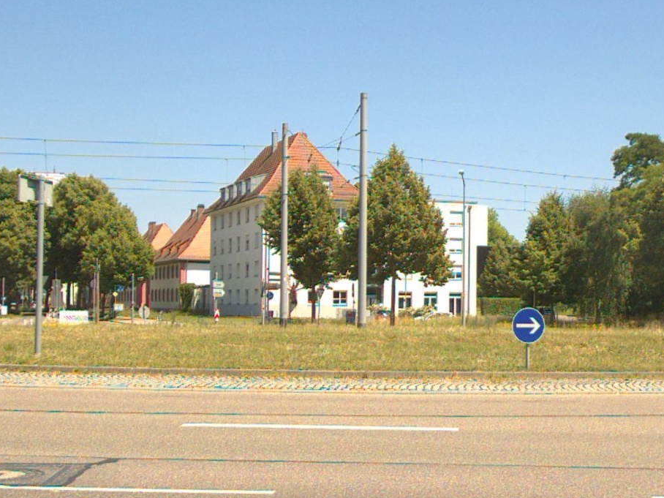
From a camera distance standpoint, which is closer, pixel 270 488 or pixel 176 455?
pixel 270 488

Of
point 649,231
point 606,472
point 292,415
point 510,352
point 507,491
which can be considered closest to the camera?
point 507,491

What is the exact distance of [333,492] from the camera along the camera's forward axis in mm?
8996

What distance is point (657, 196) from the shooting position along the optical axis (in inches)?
3061

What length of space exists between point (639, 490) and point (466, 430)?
3871 mm

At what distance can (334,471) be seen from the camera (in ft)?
33.0

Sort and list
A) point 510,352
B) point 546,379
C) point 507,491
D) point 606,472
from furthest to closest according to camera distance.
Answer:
point 510,352
point 546,379
point 606,472
point 507,491

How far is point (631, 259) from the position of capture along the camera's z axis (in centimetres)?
7728

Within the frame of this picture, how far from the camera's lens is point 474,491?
9.02 m

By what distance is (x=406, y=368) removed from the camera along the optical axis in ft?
64.7

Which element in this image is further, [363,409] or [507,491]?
[363,409]

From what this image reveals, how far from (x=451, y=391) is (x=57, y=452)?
25.6ft

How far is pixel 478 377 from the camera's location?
62.6 feet

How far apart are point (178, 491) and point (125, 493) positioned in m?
0.40

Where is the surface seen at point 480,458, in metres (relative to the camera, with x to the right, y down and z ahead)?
(1.38, 1.86, 10.89)

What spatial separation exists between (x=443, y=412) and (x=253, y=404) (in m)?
2.64

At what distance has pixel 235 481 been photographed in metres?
9.54

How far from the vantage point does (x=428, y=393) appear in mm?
17397

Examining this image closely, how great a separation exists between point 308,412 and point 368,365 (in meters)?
5.26

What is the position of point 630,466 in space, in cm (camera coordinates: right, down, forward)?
(263, 183, 1020)

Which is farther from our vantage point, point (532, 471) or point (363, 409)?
point (363, 409)

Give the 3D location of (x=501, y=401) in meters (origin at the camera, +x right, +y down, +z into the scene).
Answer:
(2.33, 2.00, 16.14)

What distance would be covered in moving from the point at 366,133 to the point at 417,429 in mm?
32263
